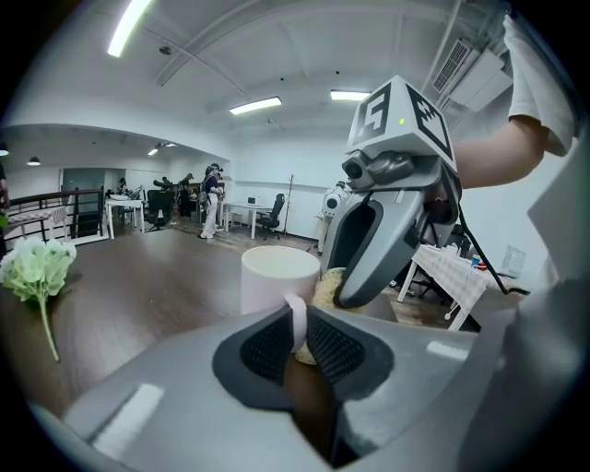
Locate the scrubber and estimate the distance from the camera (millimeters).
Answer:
(329, 288), 97 millimeters

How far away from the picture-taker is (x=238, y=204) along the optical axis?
344.4 centimetres

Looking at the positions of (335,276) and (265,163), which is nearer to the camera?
(335,276)

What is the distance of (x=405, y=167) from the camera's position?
0.07 metres

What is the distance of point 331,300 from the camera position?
96mm

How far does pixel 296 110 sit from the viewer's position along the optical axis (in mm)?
2620

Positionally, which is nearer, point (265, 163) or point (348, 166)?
point (348, 166)

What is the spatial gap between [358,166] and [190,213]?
17.246ft

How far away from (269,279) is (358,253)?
74 millimetres

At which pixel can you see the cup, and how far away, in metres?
(277, 280), 0.115 metres

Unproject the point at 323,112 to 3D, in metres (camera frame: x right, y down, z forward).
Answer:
(0.608, -2.901, 2.527)

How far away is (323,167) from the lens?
10.465ft

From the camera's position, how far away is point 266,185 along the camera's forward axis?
375.3 cm

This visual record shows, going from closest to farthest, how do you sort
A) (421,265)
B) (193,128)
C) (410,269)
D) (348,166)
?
(348,166)
(421,265)
(410,269)
(193,128)

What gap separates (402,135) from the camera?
63 mm

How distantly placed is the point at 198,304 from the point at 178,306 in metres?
0.03

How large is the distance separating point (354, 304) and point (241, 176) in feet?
15.13

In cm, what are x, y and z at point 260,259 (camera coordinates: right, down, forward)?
(-3.4, 2.1, 12.9)

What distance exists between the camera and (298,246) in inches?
121.88
